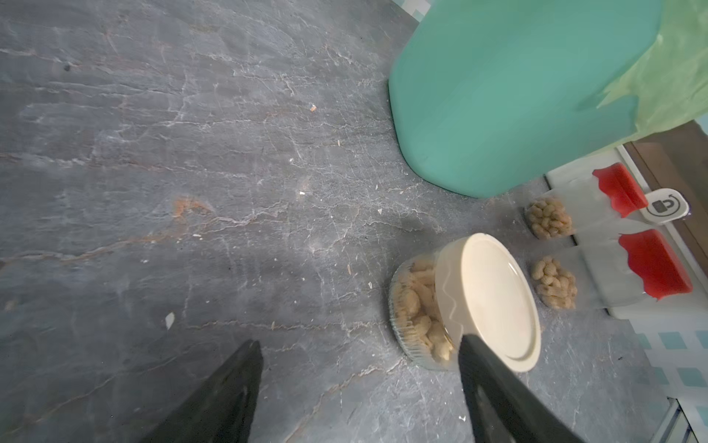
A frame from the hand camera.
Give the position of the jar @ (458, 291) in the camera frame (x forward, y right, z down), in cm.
(14.1, 5.8, 4.1)

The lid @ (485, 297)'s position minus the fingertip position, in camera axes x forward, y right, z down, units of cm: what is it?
(5.0, 7.5, -0.5)

